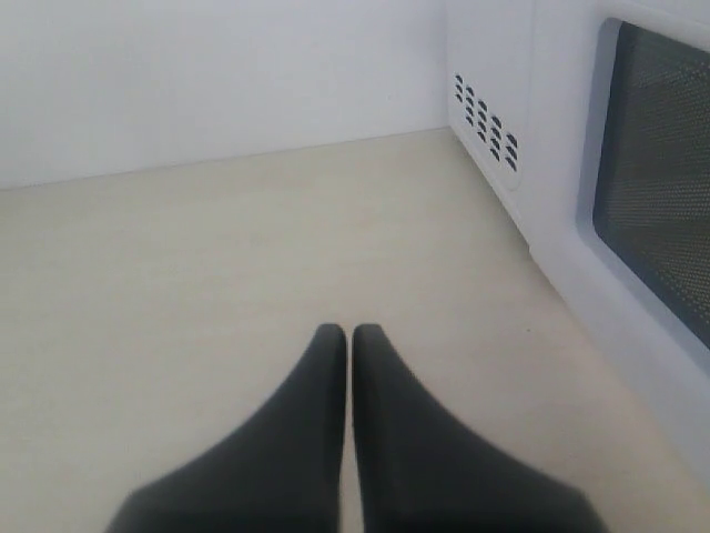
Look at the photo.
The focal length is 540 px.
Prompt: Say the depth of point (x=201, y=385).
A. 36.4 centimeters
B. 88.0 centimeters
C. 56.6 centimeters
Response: A

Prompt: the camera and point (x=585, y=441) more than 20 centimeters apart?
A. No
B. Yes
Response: B

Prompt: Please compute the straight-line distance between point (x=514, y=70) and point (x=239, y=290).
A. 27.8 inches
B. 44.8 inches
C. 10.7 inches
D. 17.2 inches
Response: C

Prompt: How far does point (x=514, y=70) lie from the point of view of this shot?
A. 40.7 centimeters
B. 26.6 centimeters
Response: A

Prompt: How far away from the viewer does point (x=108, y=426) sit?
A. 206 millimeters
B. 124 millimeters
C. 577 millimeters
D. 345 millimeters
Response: D

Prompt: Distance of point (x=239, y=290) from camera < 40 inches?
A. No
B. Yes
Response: B

